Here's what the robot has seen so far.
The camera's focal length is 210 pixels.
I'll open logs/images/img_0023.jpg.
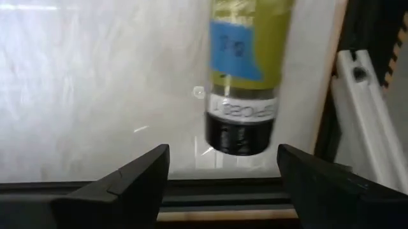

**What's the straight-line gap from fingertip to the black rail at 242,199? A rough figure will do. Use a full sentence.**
The black rail at 242,199 is located 9 cm from the end effector's fingertips.

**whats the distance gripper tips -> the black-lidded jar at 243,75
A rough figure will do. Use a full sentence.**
Right now, the black-lidded jar at 243,75 is 4 cm from the gripper tips.

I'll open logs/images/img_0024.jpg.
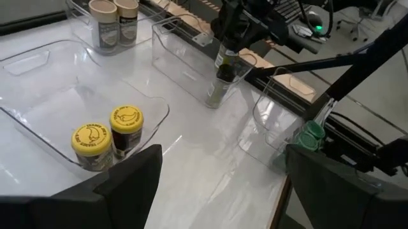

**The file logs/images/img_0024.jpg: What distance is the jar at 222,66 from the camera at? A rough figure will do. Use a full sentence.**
Looking through the camera, the jar at 222,66 is about 49 cm away.

